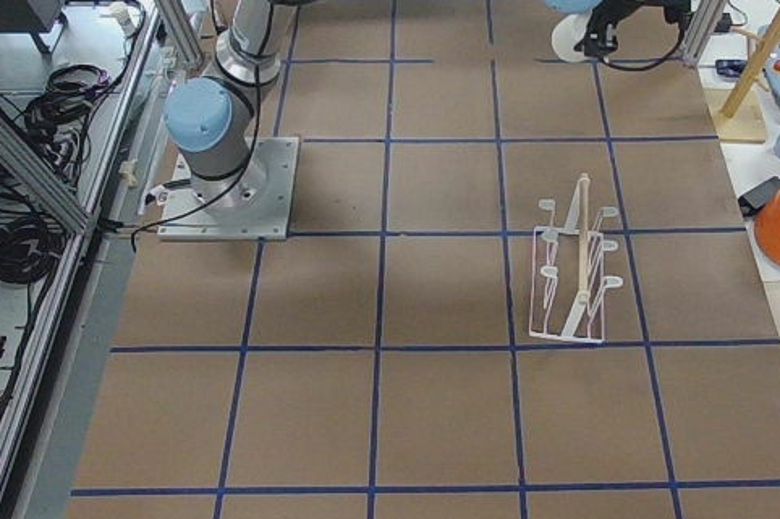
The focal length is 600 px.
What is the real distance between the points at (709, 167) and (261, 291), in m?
0.949
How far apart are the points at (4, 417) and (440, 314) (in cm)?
138.4
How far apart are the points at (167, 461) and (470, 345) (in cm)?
53.4
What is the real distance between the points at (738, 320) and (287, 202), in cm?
88.8
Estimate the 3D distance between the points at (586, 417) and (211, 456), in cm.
62.2
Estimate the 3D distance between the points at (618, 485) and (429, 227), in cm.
57.7
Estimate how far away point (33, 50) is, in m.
2.371
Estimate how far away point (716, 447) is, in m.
0.974
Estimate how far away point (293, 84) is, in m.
1.381
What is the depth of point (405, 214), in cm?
120.2
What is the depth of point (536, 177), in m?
1.253
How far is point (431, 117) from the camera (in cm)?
133.6
